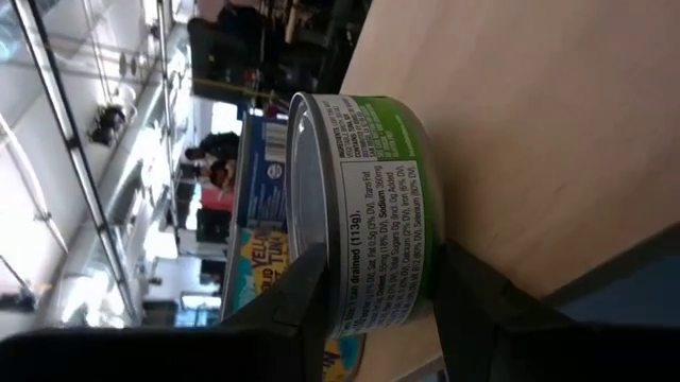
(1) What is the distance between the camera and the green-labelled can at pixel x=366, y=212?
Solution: 89 mm from the camera.
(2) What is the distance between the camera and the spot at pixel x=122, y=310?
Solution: 4050 mm from the camera.
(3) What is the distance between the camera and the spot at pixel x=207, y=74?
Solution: 2618 mm from the camera.
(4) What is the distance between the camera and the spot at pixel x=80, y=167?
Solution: 3168 mm from the camera.
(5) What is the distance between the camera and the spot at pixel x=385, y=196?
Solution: 91 mm from the camera.
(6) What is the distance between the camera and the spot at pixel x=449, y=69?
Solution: 129 mm from the camera.
